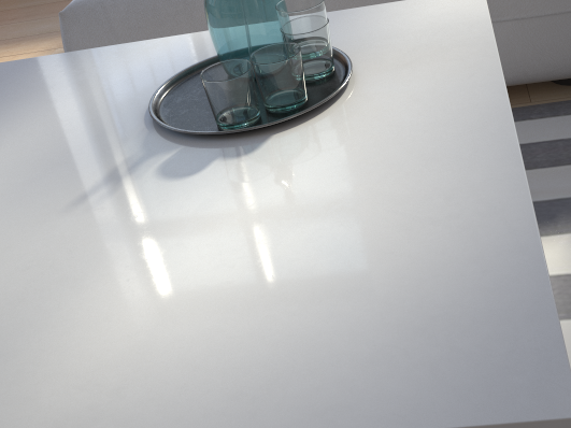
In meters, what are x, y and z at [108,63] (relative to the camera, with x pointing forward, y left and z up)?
(1.76, 0.32, 0.27)

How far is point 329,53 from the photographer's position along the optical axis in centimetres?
149

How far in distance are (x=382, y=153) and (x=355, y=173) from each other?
0.06 metres

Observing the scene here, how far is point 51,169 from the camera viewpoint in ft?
4.68

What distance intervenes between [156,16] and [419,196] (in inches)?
48.6

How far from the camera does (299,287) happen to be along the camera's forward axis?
1.04 m

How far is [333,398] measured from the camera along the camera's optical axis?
879 millimetres

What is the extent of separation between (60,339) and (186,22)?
1289 mm

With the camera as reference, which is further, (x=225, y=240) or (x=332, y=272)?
(x=225, y=240)

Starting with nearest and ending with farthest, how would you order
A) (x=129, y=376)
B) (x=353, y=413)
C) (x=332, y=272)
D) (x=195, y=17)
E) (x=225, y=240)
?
(x=353, y=413) → (x=129, y=376) → (x=332, y=272) → (x=225, y=240) → (x=195, y=17)

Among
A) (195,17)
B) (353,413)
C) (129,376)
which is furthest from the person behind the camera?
(195,17)

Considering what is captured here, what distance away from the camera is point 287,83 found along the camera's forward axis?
55.1 inches

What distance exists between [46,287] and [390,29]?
0.78 m

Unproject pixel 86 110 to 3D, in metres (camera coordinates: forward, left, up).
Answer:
(1.59, 0.33, 0.17)

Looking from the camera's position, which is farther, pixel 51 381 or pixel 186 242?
pixel 186 242

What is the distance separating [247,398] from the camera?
904mm

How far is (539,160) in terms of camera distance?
6.57ft

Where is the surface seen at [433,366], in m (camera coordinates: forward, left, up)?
(0.89, -0.14, -0.14)

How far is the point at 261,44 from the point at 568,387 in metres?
0.85

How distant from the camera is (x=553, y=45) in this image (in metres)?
2.14

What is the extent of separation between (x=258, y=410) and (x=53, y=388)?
230 millimetres

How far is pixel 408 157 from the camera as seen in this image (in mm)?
1237

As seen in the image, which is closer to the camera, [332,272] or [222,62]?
[332,272]
